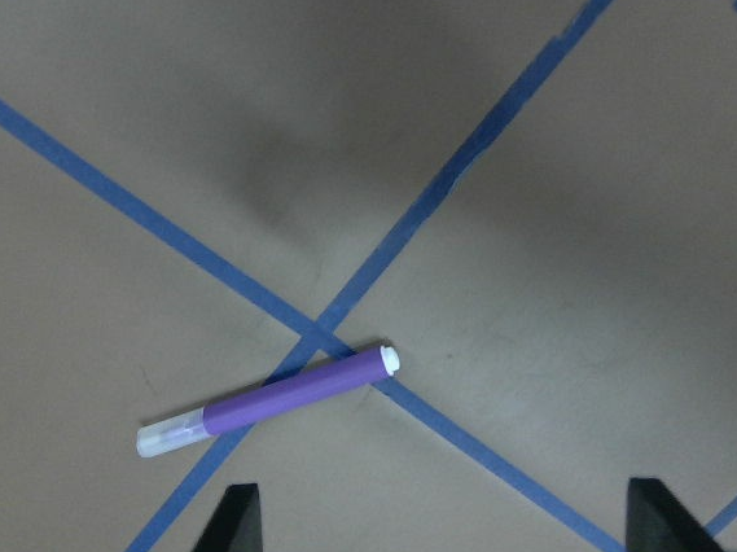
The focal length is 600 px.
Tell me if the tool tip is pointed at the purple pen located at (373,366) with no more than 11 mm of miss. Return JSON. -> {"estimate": false}
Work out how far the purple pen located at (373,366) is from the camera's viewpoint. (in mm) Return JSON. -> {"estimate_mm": 280}
